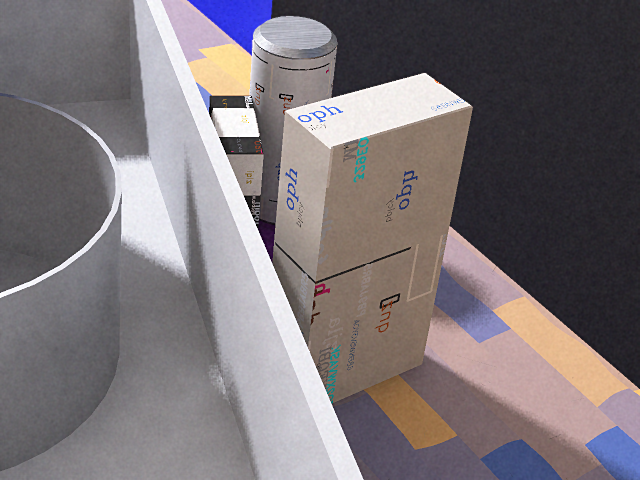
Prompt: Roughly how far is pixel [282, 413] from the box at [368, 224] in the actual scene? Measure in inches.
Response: 4.3

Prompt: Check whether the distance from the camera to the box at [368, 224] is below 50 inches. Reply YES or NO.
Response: YES.

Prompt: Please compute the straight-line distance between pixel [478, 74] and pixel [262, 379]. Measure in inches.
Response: 26.1

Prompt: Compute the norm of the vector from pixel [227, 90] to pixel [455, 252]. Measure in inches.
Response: 10.1

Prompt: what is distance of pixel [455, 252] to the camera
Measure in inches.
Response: 30.3

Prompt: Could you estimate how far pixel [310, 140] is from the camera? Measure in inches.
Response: 21.2

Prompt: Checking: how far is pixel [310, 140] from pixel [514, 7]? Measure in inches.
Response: 23.2

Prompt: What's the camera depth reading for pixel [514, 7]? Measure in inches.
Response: 42.1

